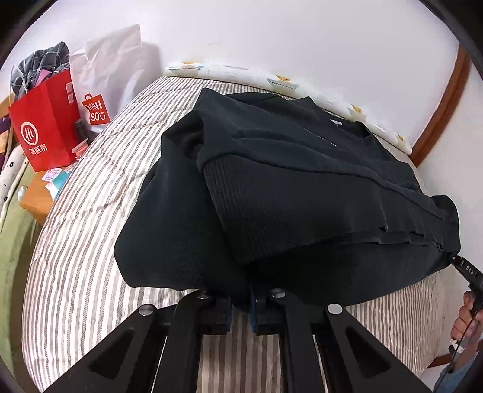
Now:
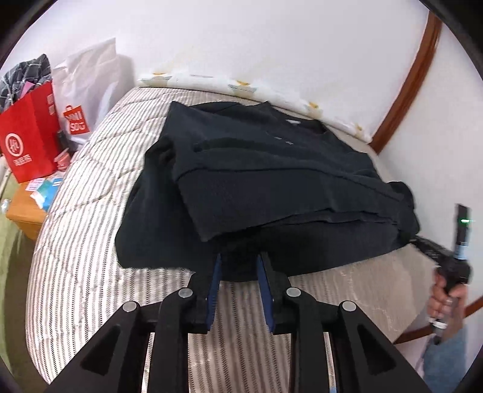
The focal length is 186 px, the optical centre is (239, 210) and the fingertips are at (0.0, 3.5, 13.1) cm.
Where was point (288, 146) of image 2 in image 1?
[333, 147]
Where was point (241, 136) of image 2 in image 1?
[281, 130]
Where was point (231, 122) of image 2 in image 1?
[269, 115]
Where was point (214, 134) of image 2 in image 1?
[250, 125]
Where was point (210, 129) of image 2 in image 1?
[245, 119]
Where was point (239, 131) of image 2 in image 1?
[279, 125]
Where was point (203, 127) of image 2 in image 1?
[238, 117]
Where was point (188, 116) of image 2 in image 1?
[221, 104]
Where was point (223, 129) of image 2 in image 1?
[261, 121]
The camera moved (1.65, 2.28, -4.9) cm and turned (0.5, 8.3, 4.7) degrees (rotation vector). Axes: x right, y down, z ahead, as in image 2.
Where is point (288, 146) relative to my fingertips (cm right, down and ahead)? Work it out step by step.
Same point in image 1: (333, 147)
Lens distortion: too large to triangulate
Depth by eye ≈ 29.9 cm
Right of the camera ≈ 8.4 cm
Down from the camera ≈ -11.1 cm
Offset = (right, down, depth) - fingertips = (8.4, -11.1, 29.9) - (0.0, 3.5, 13.1) = (8.4, -14.6, 16.8) cm
If I closed now, would that point be between the fingertips? no
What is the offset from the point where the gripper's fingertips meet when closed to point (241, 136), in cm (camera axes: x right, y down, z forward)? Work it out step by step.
Same point in image 1: (281, 130)
Lens distortion: too large to triangulate
Depth by eye ≈ 28.1 cm
Right of the camera ≈ 0.3 cm
Down from the camera ≈ -11.9 cm
Offset = (right, down, depth) - fingertips = (0.3, -11.9, 28.1) - (0.0, 3.5, 13.1) = (0.3, -15.4, 15.0) cm
If I closed now, would that point be between the fingertips? no
